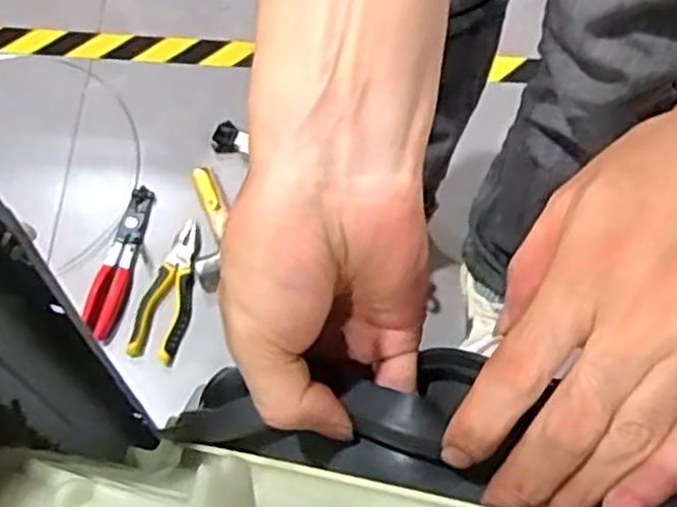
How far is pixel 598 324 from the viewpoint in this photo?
241mm

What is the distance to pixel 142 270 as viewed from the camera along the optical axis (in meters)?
0.989

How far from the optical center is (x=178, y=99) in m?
1.106

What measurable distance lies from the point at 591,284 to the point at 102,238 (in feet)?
2.814

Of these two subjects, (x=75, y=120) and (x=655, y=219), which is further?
(x=75, y=120)

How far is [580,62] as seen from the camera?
64.1 centimetres

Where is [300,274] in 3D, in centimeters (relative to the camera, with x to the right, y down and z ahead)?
(-1.2, 0.7, 24.9)

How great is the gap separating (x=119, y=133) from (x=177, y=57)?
15.6cm

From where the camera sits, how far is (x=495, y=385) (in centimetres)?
24.0

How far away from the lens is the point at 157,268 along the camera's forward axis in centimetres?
99.0

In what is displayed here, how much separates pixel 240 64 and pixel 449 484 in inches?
37.68

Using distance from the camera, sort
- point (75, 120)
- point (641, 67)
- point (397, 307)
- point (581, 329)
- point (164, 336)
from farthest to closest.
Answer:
point (75, 120) > point (164, 336) > point (641, 67) > point (397, 307) > point (581, 329)

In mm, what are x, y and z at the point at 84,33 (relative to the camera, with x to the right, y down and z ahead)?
(-386, -334, 1159)

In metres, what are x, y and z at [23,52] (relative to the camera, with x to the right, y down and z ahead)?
(-0.461, -0.295, 1.114)

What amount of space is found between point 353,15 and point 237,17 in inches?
39.23

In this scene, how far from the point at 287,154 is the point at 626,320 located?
11.8 centimetres

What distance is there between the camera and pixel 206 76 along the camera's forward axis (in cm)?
113.0

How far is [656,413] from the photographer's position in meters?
0.235

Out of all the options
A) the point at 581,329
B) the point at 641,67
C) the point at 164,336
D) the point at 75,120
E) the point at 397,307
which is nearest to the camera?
the point at 581,329

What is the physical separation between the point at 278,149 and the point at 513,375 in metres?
0.103

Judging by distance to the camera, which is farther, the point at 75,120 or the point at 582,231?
the point at 75,120

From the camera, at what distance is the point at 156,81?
1136 mm

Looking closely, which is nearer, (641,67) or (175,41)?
(641,67)
